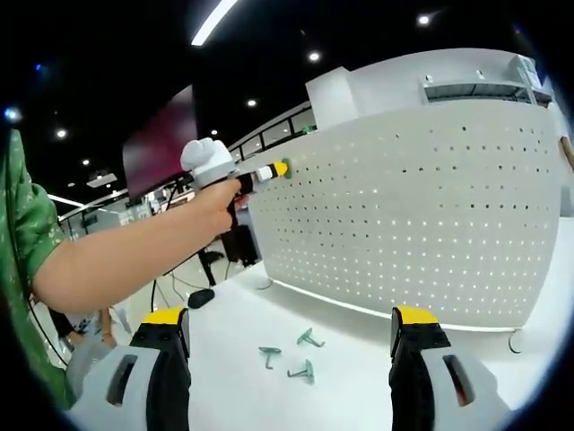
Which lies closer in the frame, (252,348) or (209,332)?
(252,348)

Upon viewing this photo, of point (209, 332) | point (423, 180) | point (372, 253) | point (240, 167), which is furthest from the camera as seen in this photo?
point (240, 167)

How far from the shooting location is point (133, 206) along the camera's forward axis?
4.310 meters

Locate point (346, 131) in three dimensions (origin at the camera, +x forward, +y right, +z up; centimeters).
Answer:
(26.8, 9.0, 14.5)

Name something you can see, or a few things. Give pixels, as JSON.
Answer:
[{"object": "table", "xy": [359, 395]}]

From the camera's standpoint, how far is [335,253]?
366 mm

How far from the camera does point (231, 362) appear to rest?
0.929ft

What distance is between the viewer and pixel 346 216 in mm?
324

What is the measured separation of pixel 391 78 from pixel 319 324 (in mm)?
2909

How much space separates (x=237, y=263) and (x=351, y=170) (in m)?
2.811

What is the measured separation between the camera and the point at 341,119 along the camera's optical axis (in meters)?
2.302

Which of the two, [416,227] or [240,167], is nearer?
[416,227]

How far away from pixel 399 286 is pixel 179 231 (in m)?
0.353

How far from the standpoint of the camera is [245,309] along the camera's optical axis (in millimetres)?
459

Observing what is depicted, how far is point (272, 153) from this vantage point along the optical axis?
1.317ft

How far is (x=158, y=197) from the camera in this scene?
15.531 ft

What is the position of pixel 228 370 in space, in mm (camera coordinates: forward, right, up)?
(262, -117, -279)

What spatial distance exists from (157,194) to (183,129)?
5614 millimetres
